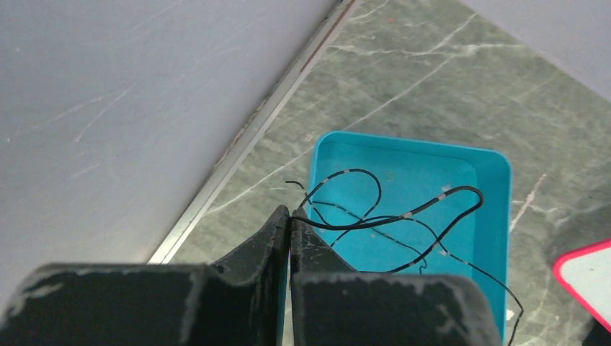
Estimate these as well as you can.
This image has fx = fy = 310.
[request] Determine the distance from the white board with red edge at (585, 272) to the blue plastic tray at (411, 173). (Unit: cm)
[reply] 18.2 centimetres
